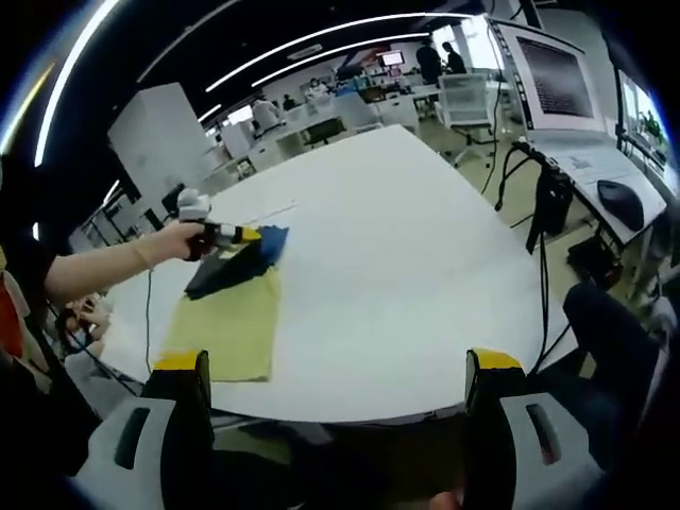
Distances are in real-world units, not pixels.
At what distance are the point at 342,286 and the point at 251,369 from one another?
209 mm

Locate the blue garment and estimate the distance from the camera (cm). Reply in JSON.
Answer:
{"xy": [236, 268], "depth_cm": 53.0}

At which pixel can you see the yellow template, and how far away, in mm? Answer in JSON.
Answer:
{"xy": [225, 329], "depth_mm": 393}

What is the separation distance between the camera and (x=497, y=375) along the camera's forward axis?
0.222 feet

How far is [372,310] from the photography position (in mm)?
321

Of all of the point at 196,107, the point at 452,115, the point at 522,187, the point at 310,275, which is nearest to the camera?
the point at 310,275

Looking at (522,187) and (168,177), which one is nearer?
(522,187)

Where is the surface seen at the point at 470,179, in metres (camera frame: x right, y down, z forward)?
(1.186, -0.672, 1.667)

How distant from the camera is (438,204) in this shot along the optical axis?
1.436 feet

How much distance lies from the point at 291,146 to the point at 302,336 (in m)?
2.876

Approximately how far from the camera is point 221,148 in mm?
2417

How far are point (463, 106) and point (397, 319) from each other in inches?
82.79

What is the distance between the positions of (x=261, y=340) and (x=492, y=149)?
9.244 ft

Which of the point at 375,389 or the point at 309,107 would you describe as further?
the point at 309,107

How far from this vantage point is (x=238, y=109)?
413.3cm

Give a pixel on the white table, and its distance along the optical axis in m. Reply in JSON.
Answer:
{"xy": [425, 266], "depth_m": 0.342}

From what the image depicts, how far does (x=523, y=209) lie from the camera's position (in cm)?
123.6

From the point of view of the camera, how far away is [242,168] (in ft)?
12.768

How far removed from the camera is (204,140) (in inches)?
113.22

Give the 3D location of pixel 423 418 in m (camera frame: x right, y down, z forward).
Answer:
(0.109, 0.205, 0.211)
